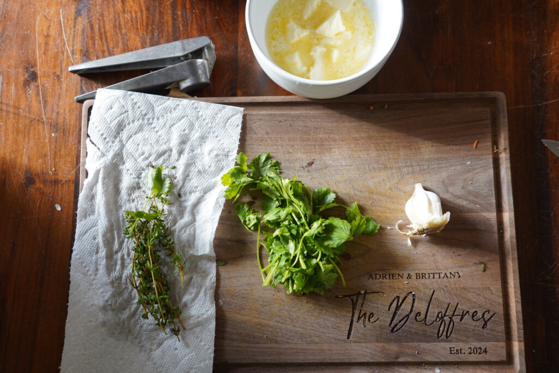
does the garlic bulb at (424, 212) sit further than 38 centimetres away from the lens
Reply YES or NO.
YES
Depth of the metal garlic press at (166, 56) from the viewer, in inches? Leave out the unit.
27.6
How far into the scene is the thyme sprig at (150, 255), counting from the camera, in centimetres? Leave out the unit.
64.9
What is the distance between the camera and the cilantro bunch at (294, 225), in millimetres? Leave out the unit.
653
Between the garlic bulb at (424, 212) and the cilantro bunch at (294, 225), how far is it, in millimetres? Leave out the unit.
131
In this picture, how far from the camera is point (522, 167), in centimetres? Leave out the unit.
71.2
